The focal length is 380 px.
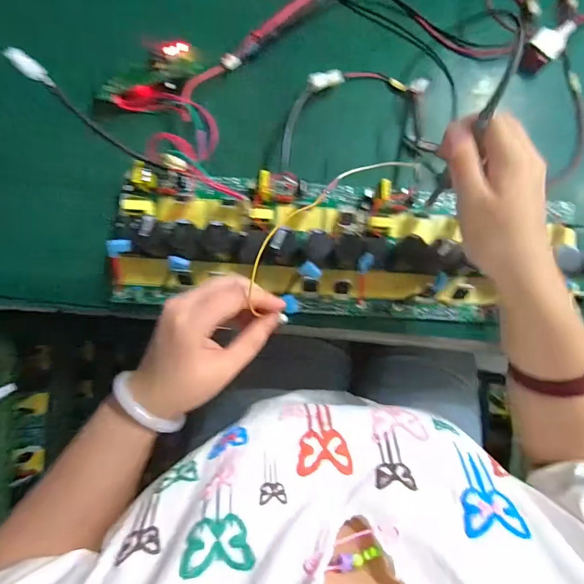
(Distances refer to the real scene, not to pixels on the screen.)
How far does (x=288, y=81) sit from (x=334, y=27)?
0.081m

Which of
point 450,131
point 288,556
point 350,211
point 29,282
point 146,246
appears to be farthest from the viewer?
point 29,282

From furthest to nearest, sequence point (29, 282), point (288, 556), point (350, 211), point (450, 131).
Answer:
point (29, 282) > point (350, 211) > point (450, 131) > point (288, 556)

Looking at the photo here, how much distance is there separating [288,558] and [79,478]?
175mm

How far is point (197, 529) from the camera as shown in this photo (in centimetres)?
23.8

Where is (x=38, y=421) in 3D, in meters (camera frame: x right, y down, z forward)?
(-0.352, 0.179, 0.596)

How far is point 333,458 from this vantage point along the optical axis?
28.3cm

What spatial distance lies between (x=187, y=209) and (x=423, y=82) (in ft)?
0.967

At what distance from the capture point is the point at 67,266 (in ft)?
2.039

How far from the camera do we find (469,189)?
0.817 feet

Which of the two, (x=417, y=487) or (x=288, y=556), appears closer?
(x=288, y=556)

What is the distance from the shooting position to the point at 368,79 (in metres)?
0.418

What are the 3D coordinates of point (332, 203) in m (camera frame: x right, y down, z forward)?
(0.046, -0.096, 0.409)

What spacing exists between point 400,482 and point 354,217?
24.6 cm

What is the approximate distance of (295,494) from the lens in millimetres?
265

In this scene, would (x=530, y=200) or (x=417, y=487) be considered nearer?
(x=530, y=200)

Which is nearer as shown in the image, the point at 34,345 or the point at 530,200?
the point at 530,200

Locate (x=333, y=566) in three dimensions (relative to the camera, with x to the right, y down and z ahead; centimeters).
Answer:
(2.5, 14.9, 21.9)

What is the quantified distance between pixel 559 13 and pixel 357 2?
0.240 metres

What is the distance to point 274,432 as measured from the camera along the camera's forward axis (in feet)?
0.981

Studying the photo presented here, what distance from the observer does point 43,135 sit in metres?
0.564

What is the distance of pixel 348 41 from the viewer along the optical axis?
41.5cm

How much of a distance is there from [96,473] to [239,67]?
0.405 m
